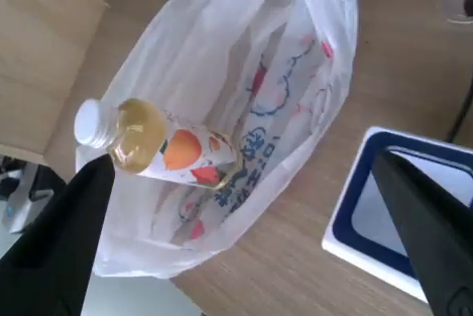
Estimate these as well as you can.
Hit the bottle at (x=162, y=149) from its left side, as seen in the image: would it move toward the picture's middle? yes
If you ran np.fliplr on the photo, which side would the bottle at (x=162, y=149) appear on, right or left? right
